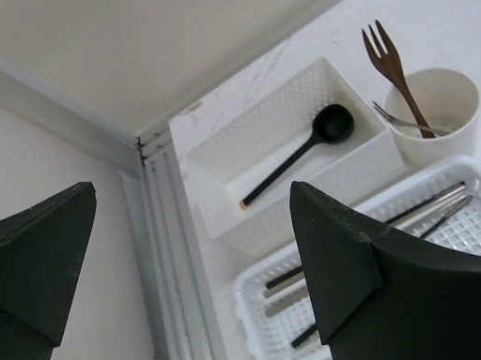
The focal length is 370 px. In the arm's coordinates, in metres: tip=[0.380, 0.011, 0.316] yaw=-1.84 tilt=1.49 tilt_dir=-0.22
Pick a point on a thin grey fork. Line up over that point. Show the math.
Thin grey fork: pixel (390, 118)
Where the gripper would land: (367, 304)
Offset right in the picture ~ 0.075 m
Offset up in the picture ~ 0.143 m
Picture right, in the arm's axes = (cos(yaw), sin(yaw)) = (cos(-1.84), sin(-1.84)) = (-0.266, -0.964)
Picture up, in the arm's axes = (-sin(yaw), cos(yaw)) = (0.964, -0.266)
Move = offset right * picture right + offset up * picture up = 0.075 * (-0.266, -0.964) + 0.143 * (0.964, -0.266) = (0.118, -0.110) m
New position = tip + move = (0.380, 0.011) + (0.118, -0.110) = (0.498, -0.099) m
Distance to move = sqrt(0.118**2 + (-0.110)**2) = 0.161 m
Lined up before moving (within 0.02 m)? 0.161 >= 0.02, so no
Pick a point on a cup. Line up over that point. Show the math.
Cup: pixel (446, 97)
Where the gripper would land: (367, 304)
Offset right in the picture ~ 0.127 m
Offset up in the picture ~ 0.167 m
Picture right, in the arm's axes = (cos(yaw), sin(yaw)) = (cos(-1.84), sin(-1.84)) = (-0.266, -0.964)
Picture up, in the arm's axes = (-sin(yaw), cos(yaw)) = (0.964, -0.266)
Move = offset right * picture right + offset up * picture up = 0.127 * (-0.266, -0.964) + 0.167 * (0.964, -0.266) = (0.127, -0.167) m
New position = tip + move = (0.380, 0.011) + (0.127, -0.167) = (0.507, -0.156) m
Distance to move = sqrt(0.127**2 + (-0.167)**2) = 0.210 m
Lined up before moving (within 0.02 m)? 0.210 >= 0.02, so no
